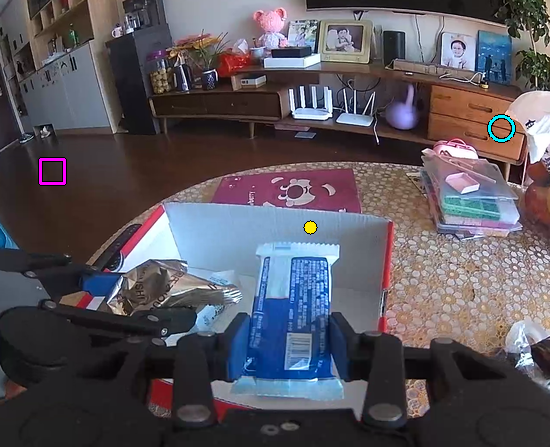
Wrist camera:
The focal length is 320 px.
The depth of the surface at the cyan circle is 122.2 centimetres.
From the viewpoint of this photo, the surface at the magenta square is 248.0 centimetres away.
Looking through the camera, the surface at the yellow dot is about 34.8 centimetres away.
